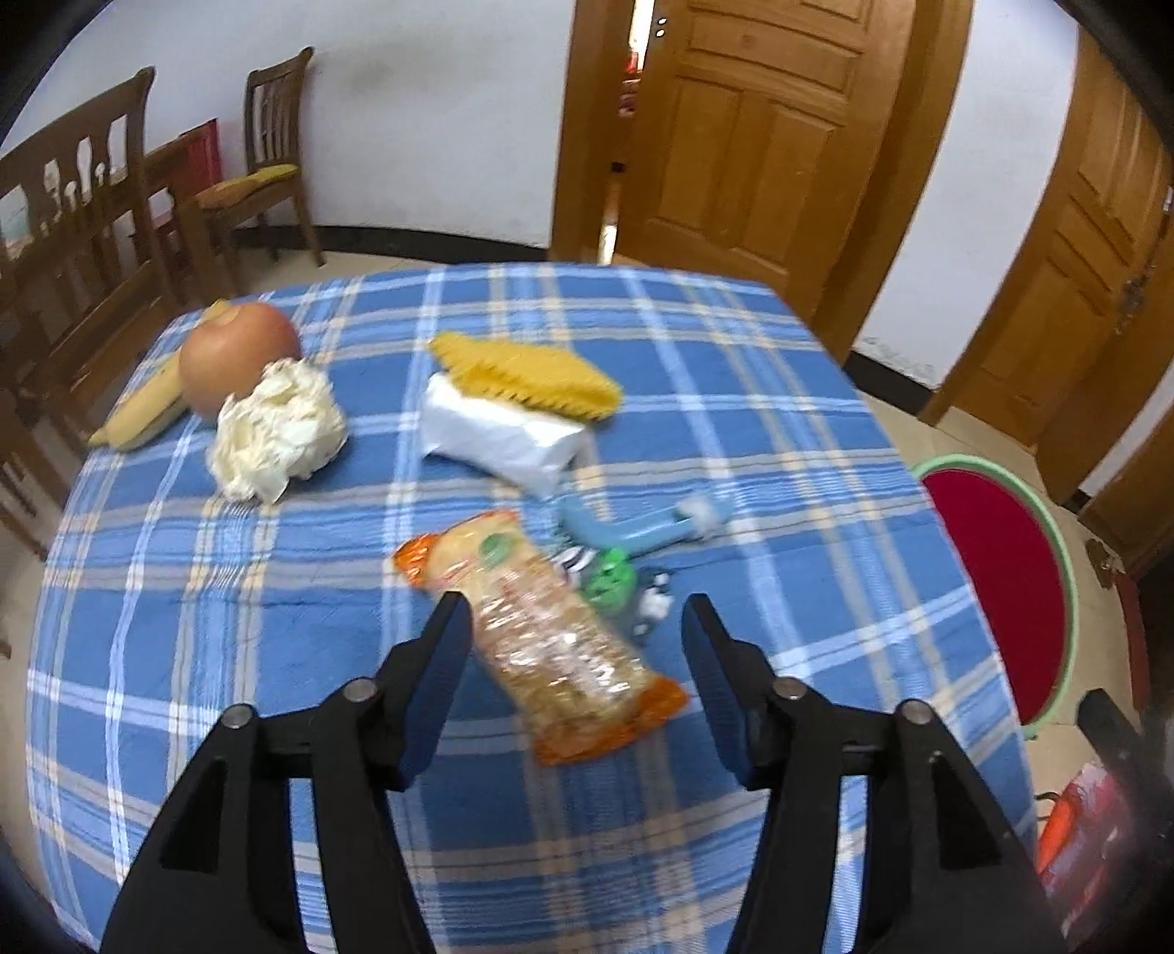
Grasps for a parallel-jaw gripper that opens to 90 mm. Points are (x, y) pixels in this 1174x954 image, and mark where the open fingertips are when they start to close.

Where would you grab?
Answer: [[316, 517], [340, 376]]

